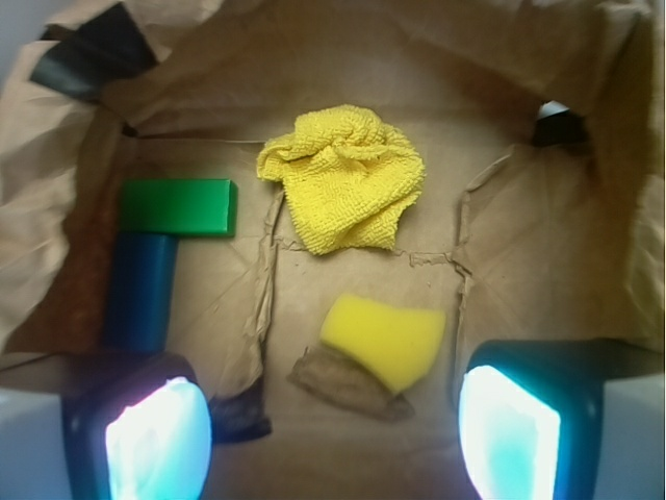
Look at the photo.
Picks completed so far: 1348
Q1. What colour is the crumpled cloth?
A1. The crumpled cloth is yellow.

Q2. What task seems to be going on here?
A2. A gripper seems to be reaching into a paper-lined container to pick up an item.

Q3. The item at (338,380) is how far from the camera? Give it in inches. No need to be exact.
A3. 7

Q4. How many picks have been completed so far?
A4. 1348 picks

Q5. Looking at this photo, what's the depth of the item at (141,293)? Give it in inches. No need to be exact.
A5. 7

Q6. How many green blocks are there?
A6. There is one green block.

